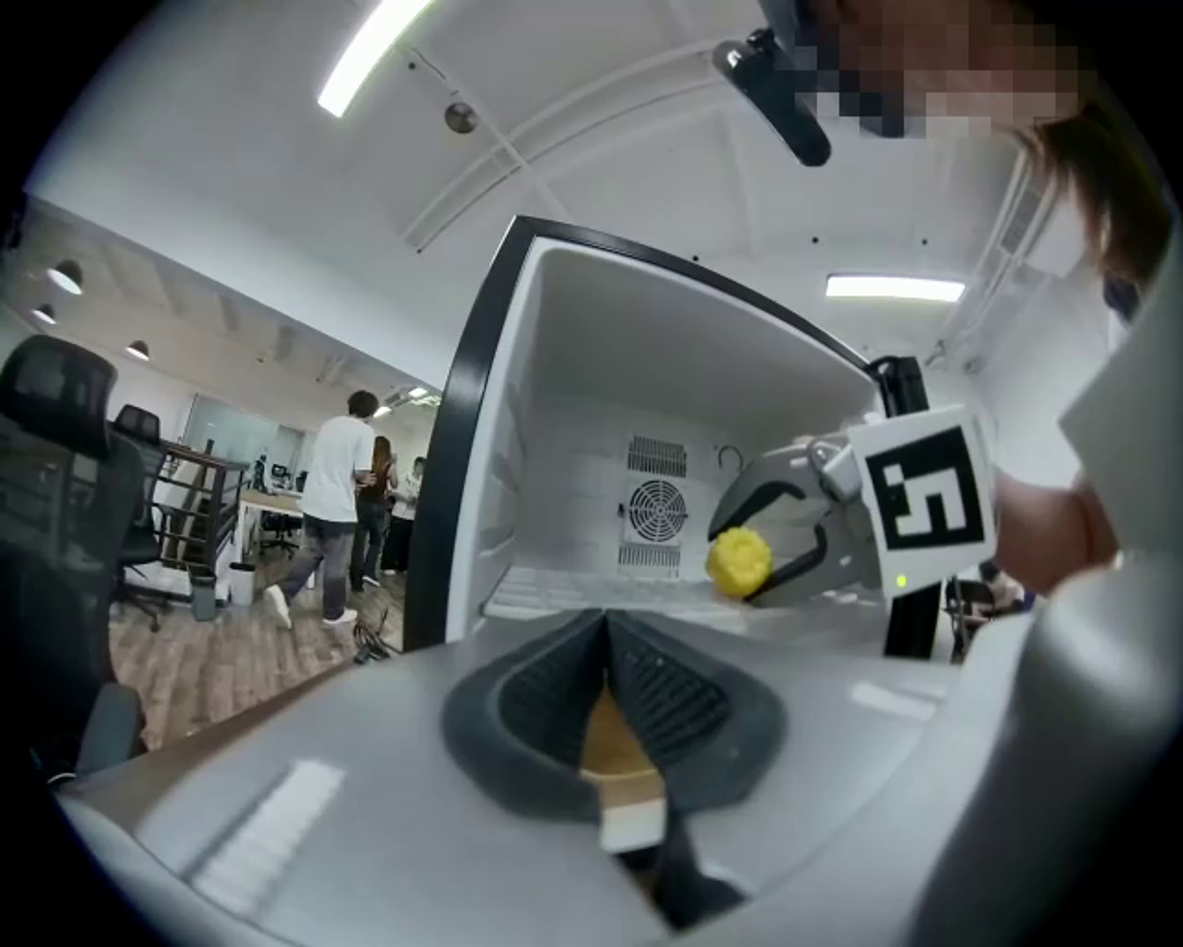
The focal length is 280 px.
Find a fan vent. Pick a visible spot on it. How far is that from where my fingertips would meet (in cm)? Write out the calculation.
Where the fingertips would meet: pixel (617, 601), depth ~ 11.0 cm
Fan vent: pixel (655, 511), depth ~ 36.6 cm
Ahead = object depth - fingertip depth = 36.6 - 11.0 = 25.6 cm
Right of the fingertips ~ 6.8 cm
Down from the fingertips ~ -0.2 cm
Total distance = sqrt(ahead**2 + right**2 + down**2) = sqrt(25.6**2 + 6.8**2 + (-0.2)**2) = 26.5 cm
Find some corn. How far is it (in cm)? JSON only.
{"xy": [738, 559], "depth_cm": 18.6}
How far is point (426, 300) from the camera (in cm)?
229.0
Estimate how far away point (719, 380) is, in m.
0.28
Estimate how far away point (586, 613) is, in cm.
10.4
